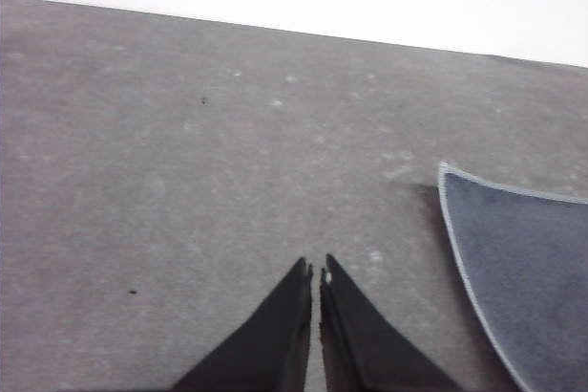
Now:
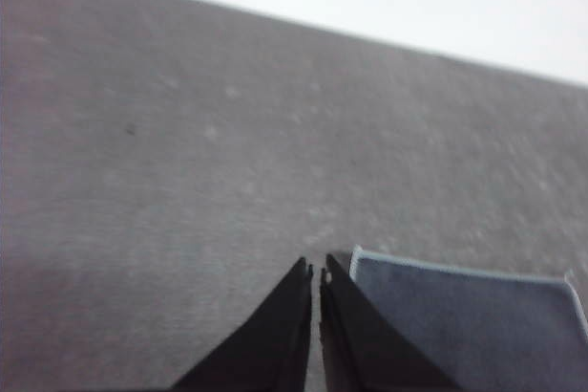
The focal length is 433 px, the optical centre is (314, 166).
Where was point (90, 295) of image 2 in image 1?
[172, 207]
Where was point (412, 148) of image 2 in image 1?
[479, 115]
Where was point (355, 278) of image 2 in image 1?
[444, 204]
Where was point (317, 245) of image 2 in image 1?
[396, 179]
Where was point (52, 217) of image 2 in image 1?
[134, 153]
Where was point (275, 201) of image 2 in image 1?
[346, 148]
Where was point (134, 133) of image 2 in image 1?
[205, 102]
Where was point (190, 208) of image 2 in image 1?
[263, 150]
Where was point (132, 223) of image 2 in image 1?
[209, 159]
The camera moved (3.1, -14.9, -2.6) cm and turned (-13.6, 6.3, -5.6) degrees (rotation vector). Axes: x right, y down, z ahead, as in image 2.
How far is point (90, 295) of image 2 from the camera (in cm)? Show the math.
In image 1: (172, 207)
Lens distortion: small
With the camera's turn undone = (172, 207) rotated by (13.6, -6.3, 5.6) degrees = (117, 86)
Disparity in y = 86 − 295 = -209 px
Pixels from centre = 86 − 166 = -80 px
Depth = (focal length × move down − pixels from centre × move ahead) / disparity = (433 × (-14.9) − (-80) × (-2.6)) / (-209) = (-6451.7 − 208) / (-209) = -6659.7 / (-209) = 31.9 cm
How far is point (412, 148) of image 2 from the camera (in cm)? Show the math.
In image 1: (479, 115)
Lens distortion: small
With the camera's turn undone = (479, 115) rotated by (13.6, -6.3, 5.6) degrees = (443, 25)
Disparity in y = 25 − 148 = -123 px
Pixels from centre = 25 − 166 = -141 px
Depth = (focal length × move down − pixels from centre × move ahead) / disparity = (433 × (-14.9) − (-141) × (-2.6)) / (-123) = (-6451.7 − 366.6) / (-123) = -6818.3 / (-123) = 55.4 cm
